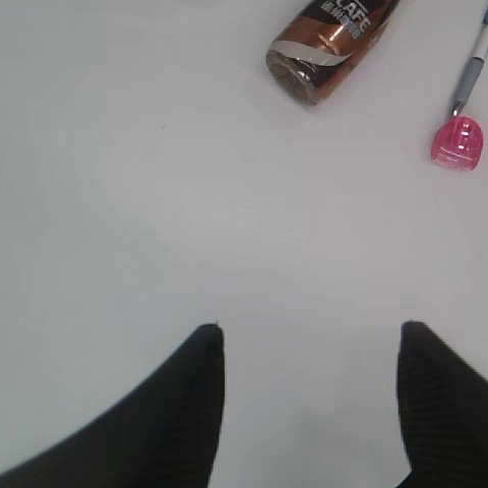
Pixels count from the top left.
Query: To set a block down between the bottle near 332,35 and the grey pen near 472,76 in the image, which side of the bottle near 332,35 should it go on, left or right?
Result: right
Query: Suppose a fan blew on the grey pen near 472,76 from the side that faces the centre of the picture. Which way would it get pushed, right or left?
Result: right
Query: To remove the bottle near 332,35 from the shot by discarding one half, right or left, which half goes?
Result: right
